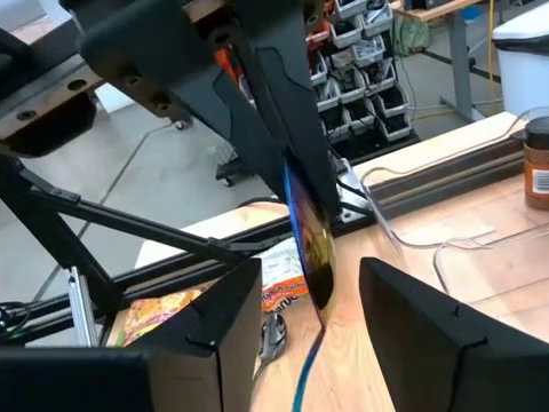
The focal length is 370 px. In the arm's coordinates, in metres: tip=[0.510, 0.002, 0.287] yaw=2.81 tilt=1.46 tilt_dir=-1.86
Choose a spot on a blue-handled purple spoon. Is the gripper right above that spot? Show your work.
Blue-handled purple spoon: pixel (309, 247)
Where the gripper would land: (309, 271)
Gap right in the image ~ 0.003 m
Gap up in the image ~ 0.002 m
Image right, in the arm's axes = (cos(yaw), sin(yaw)) = (cos(2.81), sin(2.81)) = (-0.946, 0.326)
Image up, in the arm's axes = (-sin(yaw), cos(yaw)) = (-0.326, -0.946)
Move = gap right * image right + gap up * image up = 0.003 * (-0.946, 0.326) + 0.002 * (-0.326, -0.946) = (-0.003, -0.001) m
Target = tip + move = (0.510, 0.002) + (-0.003, -0.001) = (0.507, 0.001) m
Distance to move = sqrt((-0.003)**2 + (-0.001)**2) = 0.003 m
Lined up (within 0.02 m)? 0.003 < 0.02, so yes
